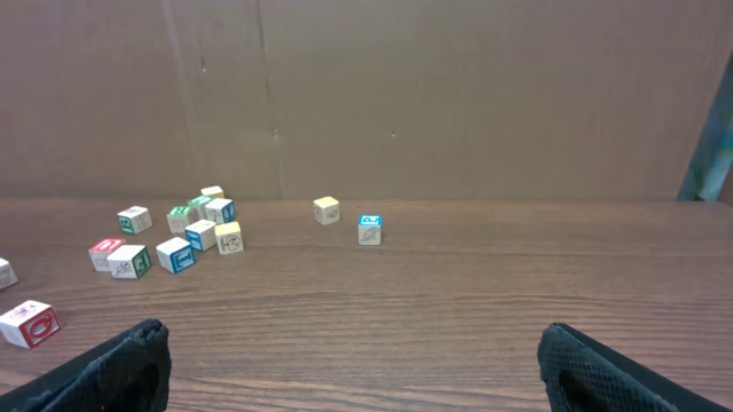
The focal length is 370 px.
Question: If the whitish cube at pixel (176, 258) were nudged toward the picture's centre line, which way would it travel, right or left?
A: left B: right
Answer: B: right

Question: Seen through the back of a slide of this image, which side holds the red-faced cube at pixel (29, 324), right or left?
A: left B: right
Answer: B: right

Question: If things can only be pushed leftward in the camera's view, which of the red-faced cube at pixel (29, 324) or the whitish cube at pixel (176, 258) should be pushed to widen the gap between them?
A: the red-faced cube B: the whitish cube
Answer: A: the red-faced cube

